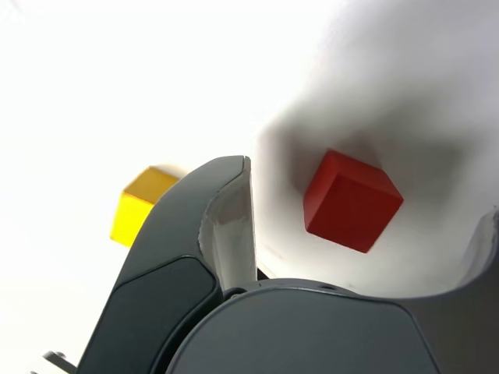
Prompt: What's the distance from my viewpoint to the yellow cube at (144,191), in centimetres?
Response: I'd say 19.1 centimetres.

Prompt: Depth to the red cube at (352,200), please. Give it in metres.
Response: It's roughly 0.166 metres from the lens.

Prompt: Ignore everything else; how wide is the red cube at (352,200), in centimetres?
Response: Around 5.3 centimetres, I'd say.

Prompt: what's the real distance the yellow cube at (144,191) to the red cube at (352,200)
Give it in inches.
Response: Looks like 4.9 inches.

